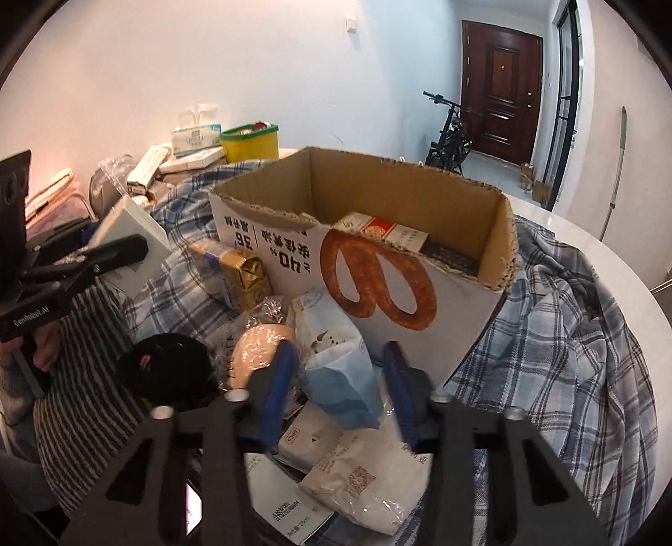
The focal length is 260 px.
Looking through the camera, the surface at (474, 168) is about 2.6 m away.
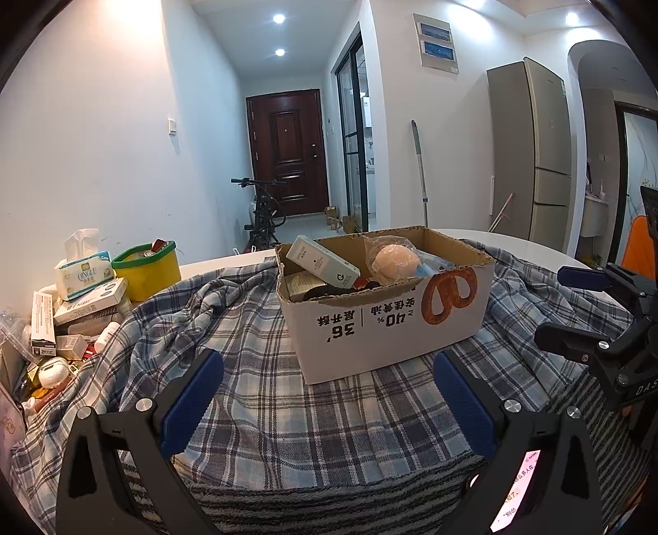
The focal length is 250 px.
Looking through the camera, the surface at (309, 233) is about 3.3 m away.
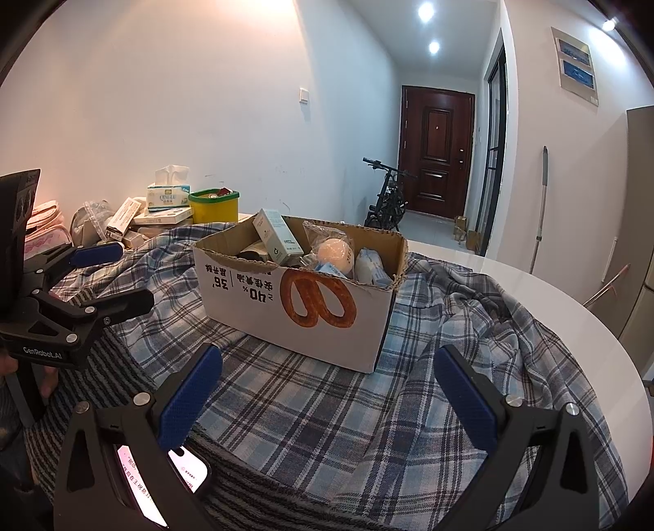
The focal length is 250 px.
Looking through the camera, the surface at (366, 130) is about 2.2 m away.
